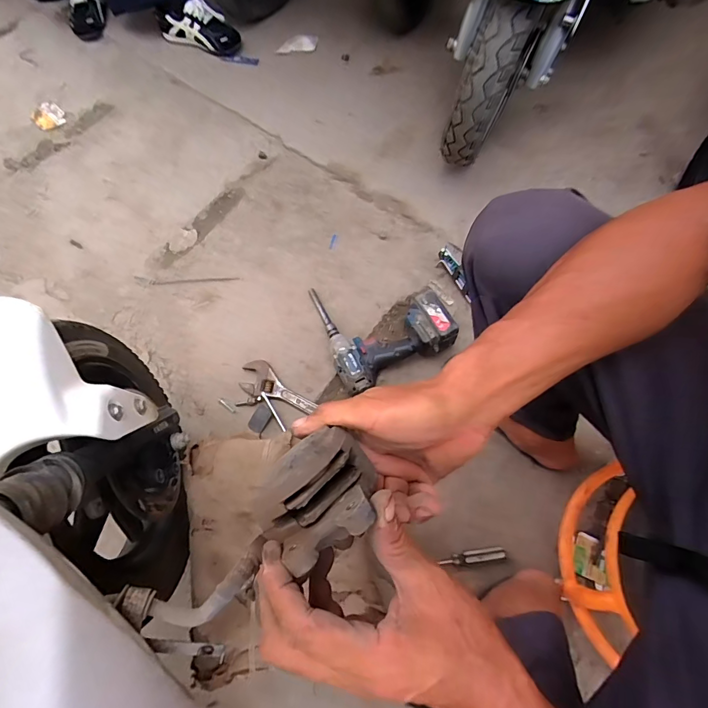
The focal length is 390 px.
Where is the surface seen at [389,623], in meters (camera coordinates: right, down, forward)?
(0.019, 0.148, 0.215)

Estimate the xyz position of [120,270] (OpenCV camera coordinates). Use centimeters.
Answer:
(-52.7, -18.9, 88.2)

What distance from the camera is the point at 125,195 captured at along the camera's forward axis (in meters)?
0.953

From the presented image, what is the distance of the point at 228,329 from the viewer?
824mm

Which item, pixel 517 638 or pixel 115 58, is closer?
pixel 517 638

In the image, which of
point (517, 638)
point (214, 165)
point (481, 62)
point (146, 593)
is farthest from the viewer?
point (214, 165)

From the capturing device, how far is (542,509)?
0.704 metres

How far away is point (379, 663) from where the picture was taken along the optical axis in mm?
200

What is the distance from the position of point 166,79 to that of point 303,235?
2.174 ft

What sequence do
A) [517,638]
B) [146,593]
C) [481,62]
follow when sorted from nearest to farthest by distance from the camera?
1. [146,593]
2. [517,638]
3. [481,62]

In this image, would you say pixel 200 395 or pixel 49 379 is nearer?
pixel 49 379

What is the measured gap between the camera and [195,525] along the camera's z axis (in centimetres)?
46.6

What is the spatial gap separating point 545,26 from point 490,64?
0.236 meters

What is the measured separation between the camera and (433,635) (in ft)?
0.695

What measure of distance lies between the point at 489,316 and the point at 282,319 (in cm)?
52.1

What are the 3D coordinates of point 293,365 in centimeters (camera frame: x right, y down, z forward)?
(-12.4, 2.3, 79.7)

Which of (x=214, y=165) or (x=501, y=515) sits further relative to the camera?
(x=214, y=165)

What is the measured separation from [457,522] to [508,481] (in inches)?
4.79

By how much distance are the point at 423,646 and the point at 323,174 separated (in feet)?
3.210

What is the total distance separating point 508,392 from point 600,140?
1.005 metres

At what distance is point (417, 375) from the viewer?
80.2cm

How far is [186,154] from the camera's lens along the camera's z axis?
982mm

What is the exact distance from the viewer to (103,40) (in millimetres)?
1113
